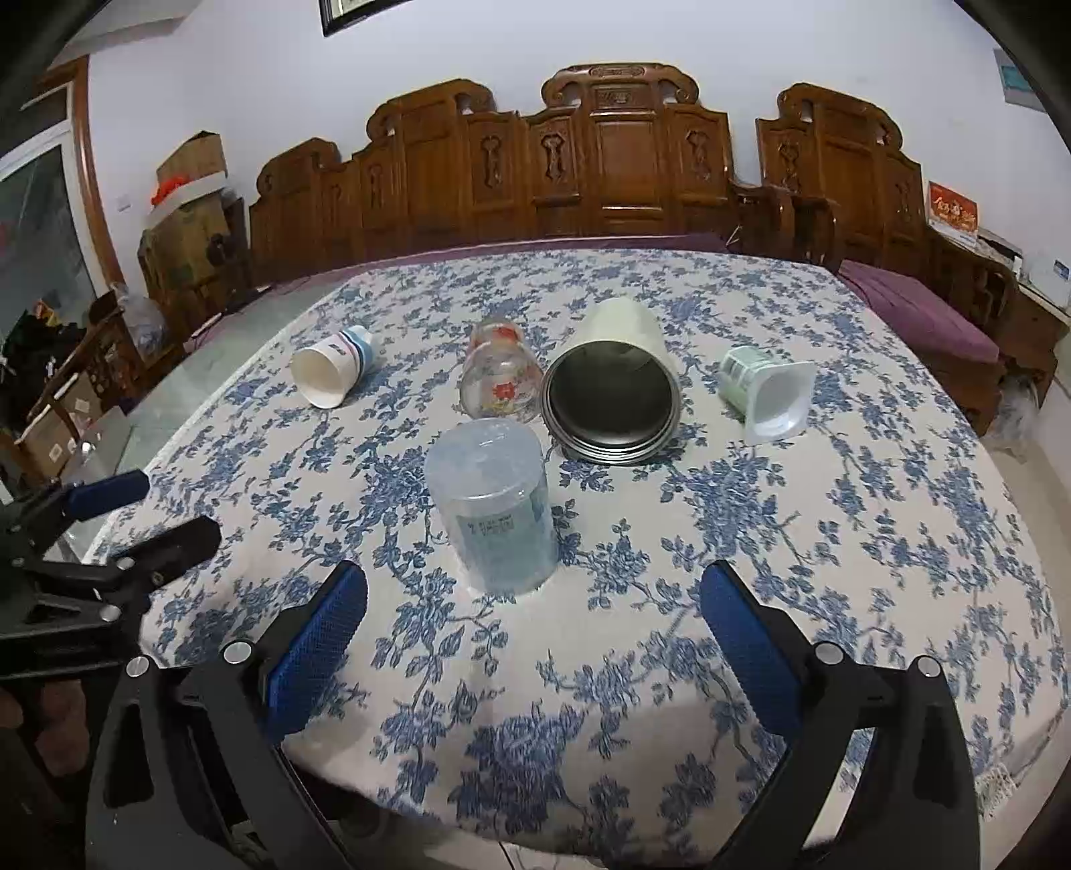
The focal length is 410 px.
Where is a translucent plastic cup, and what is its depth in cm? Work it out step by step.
Position in the image: (485, 475)
Opposite edges: (442, 516), (547, 498)
Size in pixels = √((547 − 442)² + (516 − 498)²) = 107 px
Actual size ≈ 4.8 cm
Distance from the camera = focal length × actual size / size in pixels = 410 × 4.8 / 107 = 18.4 cm
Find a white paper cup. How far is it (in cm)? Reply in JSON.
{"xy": [325, 369], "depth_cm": 36.8}
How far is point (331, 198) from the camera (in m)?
1.34
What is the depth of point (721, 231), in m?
1.10
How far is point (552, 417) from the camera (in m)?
0.28
